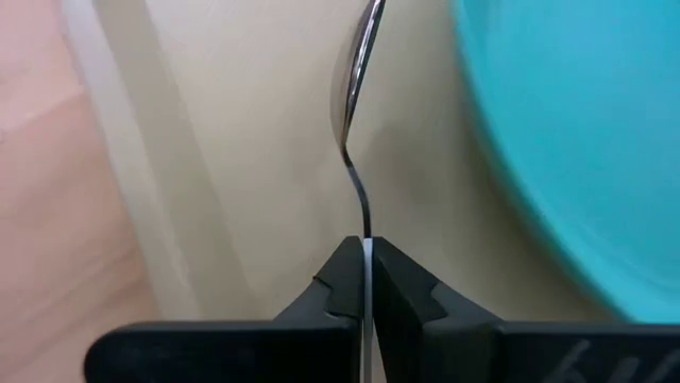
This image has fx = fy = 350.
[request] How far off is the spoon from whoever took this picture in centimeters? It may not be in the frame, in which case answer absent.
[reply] Roughly 13.9 centimetres
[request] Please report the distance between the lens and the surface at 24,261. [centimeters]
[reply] Roughly 11.7 centimetres
